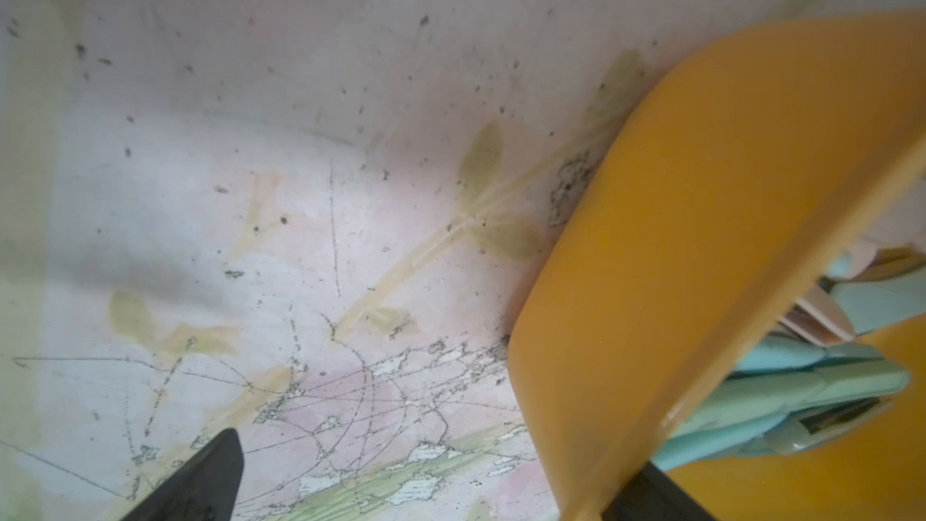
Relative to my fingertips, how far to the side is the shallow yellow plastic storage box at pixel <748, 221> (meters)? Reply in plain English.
I need to move sideways to line up with the shallow yellow plastic storage box at pixel <748, 221>, and the move is 0.059 m to the right.
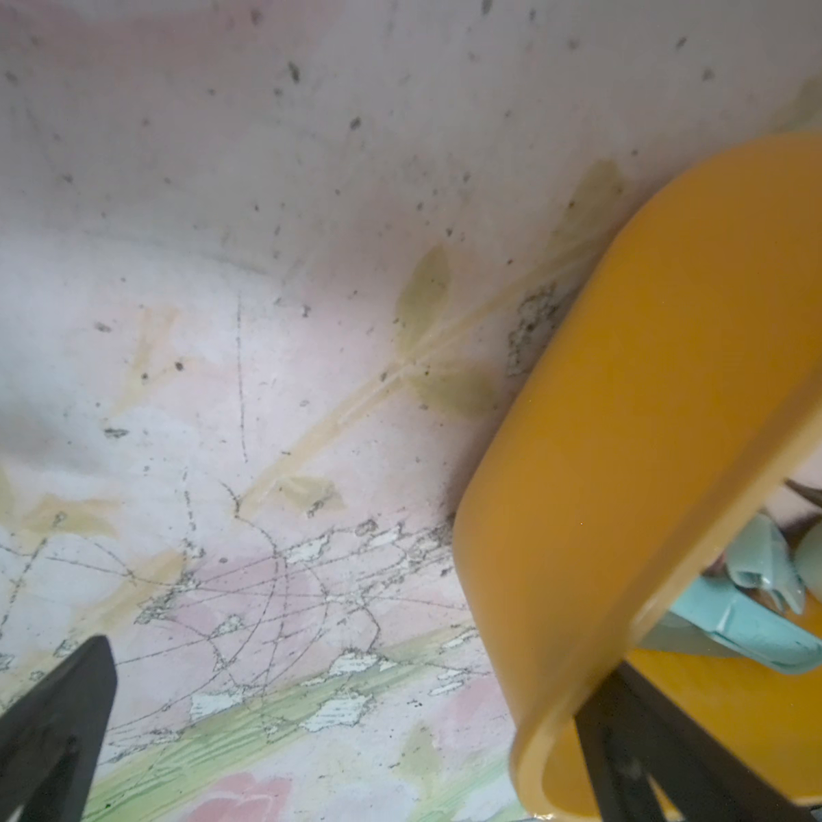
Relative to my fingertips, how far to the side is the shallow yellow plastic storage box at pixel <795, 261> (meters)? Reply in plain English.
I need to move sideways to line up with the shallow yellow plastic storage box at pixel <795, 261>, and the move is 0.067 m to the right.
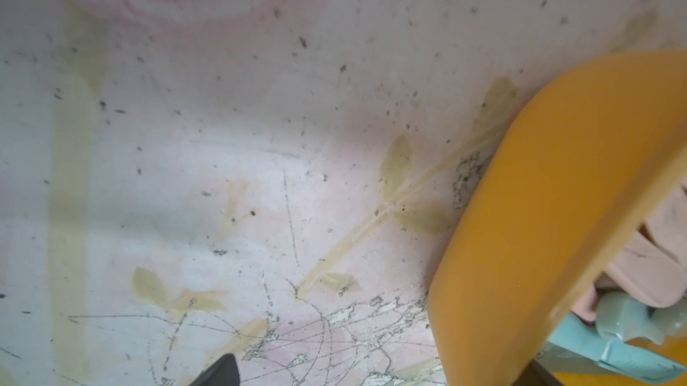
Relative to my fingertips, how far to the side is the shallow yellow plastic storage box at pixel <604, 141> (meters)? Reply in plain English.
I need to move sideways to line up with the shallow yellow plastic storage box at pixel <604, 141>, and the move is 0.054 m to the right.
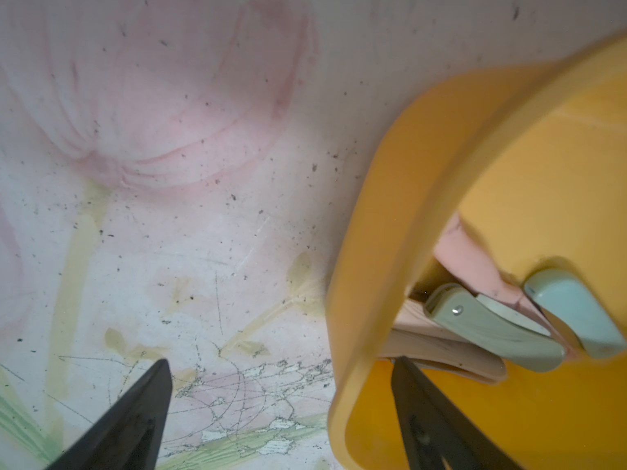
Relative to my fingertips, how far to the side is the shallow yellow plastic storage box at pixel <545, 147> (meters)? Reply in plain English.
I need to move sideways to line up with the shallow yellow plastic storage box at pixel <545, 147>, and the move is 0.115 m to the right.
